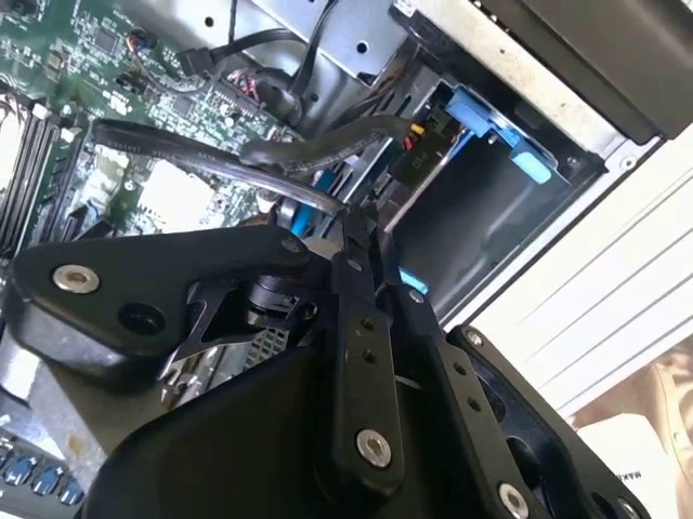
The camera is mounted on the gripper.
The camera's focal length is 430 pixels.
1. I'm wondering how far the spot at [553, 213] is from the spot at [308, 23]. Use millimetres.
136mm
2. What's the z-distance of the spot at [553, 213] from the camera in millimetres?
169mm
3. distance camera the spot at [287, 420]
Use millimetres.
70mm
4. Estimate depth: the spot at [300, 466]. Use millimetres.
64mm
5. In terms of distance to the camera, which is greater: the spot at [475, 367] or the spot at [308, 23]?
The spot at [308, 23]
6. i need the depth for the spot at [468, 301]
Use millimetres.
189mm
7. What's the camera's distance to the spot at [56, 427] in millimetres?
64mm
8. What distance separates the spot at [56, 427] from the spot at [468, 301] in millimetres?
159mm
